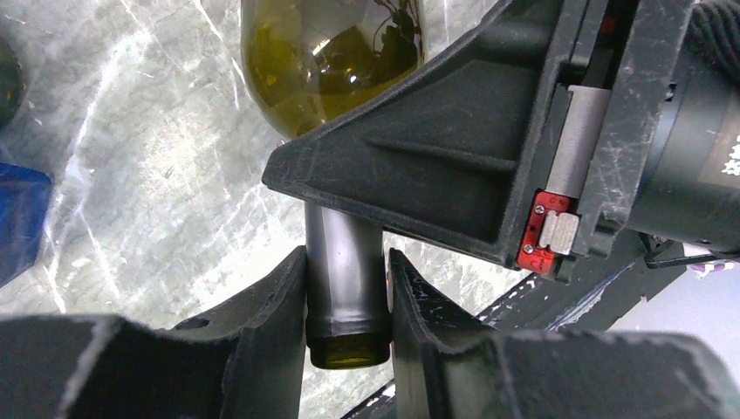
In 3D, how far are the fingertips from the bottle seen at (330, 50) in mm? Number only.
76
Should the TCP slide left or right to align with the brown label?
right
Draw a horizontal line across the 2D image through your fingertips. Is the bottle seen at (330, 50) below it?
no
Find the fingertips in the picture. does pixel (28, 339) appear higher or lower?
lower
